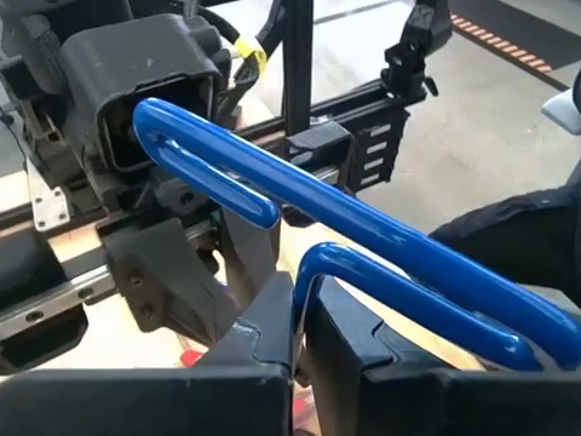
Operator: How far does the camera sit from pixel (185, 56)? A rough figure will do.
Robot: 0.14 metres
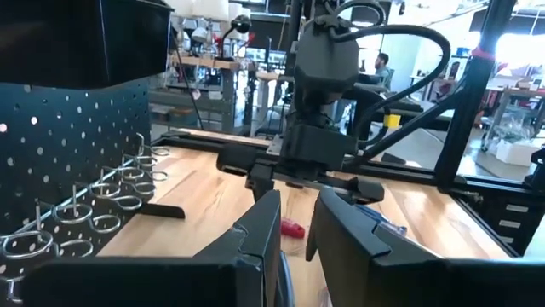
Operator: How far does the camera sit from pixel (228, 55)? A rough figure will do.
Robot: 2.11 metres
